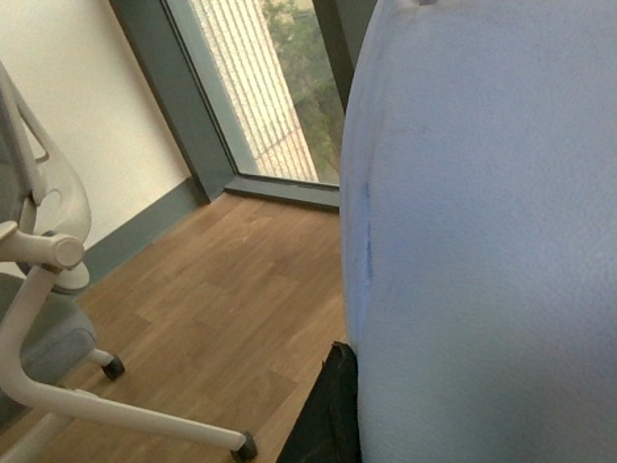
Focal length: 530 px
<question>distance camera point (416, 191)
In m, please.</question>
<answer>approx. 0.074 m</answer>
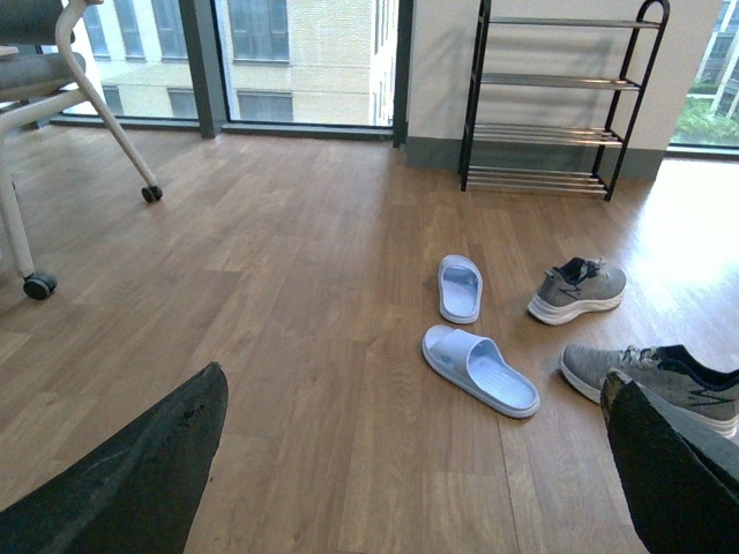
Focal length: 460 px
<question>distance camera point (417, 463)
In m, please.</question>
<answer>approx. 0.654 m</answer>
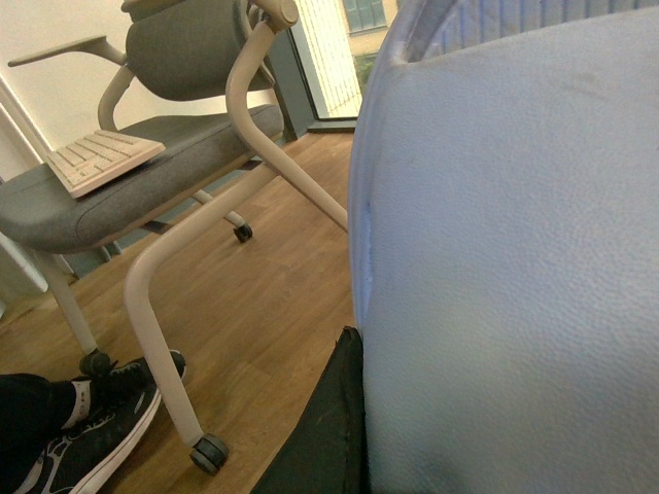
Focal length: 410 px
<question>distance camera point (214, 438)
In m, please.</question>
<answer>approx. 0.662 m</answer>
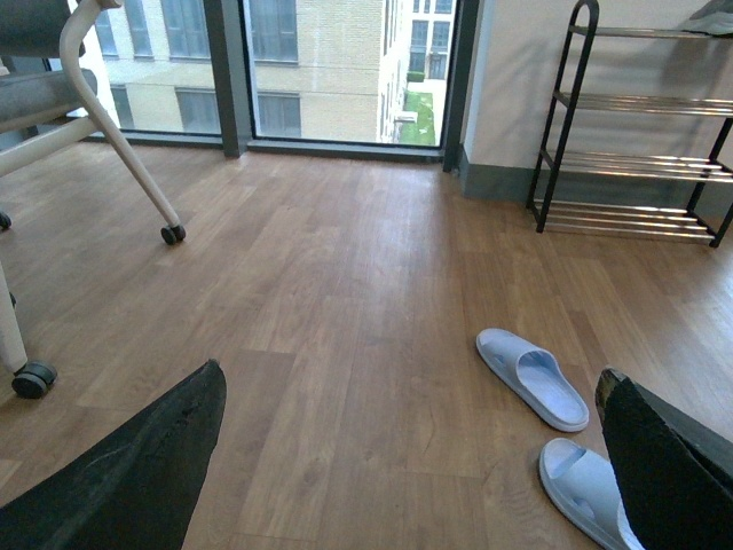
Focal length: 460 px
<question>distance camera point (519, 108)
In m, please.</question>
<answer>approx. 1.346 m</answer>
